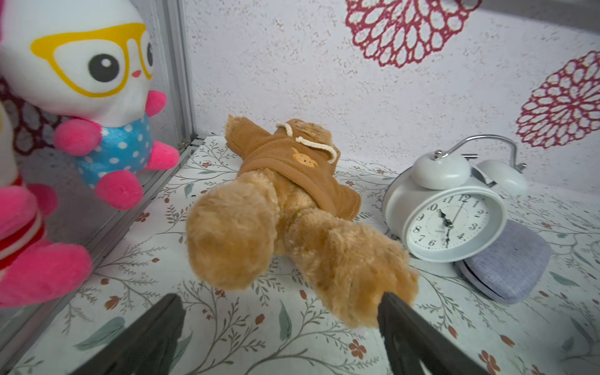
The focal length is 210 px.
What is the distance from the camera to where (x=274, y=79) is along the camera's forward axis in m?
0.402

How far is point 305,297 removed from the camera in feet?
0.687

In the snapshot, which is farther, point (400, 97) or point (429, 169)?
point (400, 97)

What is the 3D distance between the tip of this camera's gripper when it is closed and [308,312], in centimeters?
12.3

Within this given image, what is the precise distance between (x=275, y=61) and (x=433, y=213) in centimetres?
34.0

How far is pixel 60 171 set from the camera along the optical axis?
7.70 inches

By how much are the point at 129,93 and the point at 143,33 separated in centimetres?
5.3

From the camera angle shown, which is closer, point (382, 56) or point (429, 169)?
point (429, 169)

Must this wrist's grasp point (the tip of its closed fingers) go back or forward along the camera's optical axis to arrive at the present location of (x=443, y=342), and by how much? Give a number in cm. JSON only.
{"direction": "back", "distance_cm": 2.7}

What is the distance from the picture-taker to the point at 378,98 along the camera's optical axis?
1.318ft

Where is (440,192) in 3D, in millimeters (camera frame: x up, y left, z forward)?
(-7, -152, 206)

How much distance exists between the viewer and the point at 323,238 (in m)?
0.150

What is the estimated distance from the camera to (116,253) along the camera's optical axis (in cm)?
22.1

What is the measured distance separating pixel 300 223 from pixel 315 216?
0.54 inches

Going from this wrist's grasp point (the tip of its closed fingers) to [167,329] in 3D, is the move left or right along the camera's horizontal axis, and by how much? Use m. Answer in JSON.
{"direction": "left", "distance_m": 0.043}

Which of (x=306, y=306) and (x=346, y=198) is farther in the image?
(x=346, y=198)

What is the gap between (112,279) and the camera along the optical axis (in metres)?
0.201

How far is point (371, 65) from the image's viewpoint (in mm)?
373

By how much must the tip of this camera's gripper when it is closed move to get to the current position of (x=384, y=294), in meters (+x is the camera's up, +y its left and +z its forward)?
(0.003, -0.046, 0.003)

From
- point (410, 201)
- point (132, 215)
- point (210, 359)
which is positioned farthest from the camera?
point (132, 215)

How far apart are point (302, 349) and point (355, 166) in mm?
304

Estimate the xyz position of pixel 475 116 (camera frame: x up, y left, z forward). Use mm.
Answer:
(124, -362, 400)

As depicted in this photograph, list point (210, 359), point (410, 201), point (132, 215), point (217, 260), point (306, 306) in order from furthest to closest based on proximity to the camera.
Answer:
point (132, 215) > point (410, 201) > point (306, 306) > point (210, 359) > point (217, 260)

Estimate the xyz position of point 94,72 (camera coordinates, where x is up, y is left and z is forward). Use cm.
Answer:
(8.3, 15.1, 16.5)

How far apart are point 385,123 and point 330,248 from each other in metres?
0.371

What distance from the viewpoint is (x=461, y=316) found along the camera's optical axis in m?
0.213

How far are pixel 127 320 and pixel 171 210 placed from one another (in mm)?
122
